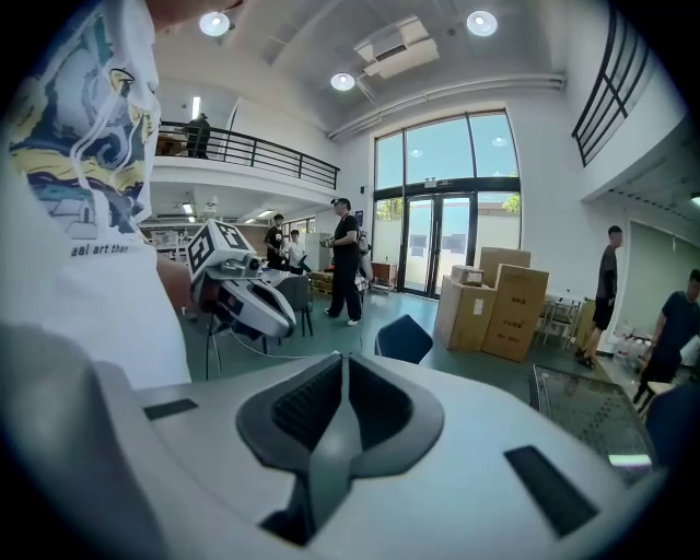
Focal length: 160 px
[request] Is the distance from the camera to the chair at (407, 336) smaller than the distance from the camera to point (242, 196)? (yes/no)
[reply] Yes
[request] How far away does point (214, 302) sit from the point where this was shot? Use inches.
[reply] 7.2 in
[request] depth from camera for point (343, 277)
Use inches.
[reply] 92.0 in
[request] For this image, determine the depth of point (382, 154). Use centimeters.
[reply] 403.5 cm
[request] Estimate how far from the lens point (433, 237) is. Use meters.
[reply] 3.545 m
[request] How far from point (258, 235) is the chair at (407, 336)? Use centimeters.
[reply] 764.9 cm
